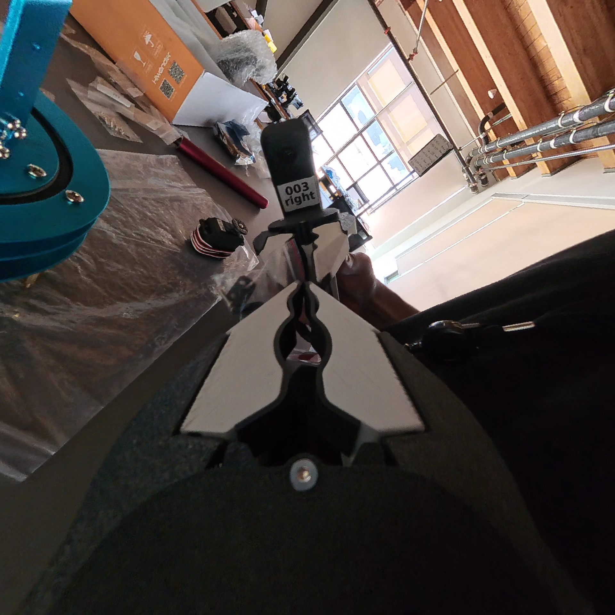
<question>Depth check: is point (x=351, y=340) in front of point (x=154, y=301) from the camera's point of view? Yes or no?</question>
<answer>Yes.</answer>
<question>Please compute the straight-line distance between point (x=351, y=340) and point (x=290, y=96).</question>
<answer>4764 mm.</answer>
<question>please estimate depth for point (x=290, y=96)</question>
<answer>3732 mm.</answer>
